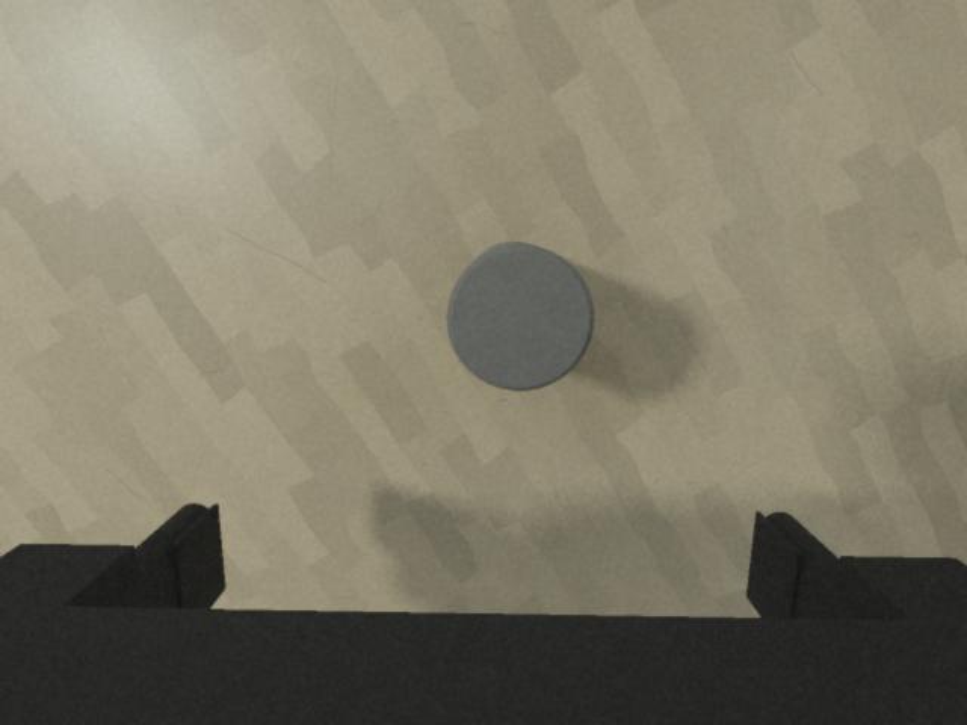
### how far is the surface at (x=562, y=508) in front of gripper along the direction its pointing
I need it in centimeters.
4.3 centimeters more.

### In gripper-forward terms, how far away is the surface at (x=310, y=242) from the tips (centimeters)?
4.3 centimeters forward.

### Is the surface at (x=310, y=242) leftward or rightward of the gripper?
Confirmed: left.

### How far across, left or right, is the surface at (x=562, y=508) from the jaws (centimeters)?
Around 2.1 centimeters to the right.

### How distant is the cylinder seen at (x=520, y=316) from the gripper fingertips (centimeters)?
Something like 4.9 centimeters.

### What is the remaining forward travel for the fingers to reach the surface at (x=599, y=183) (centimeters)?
4.2 centimeters forward.

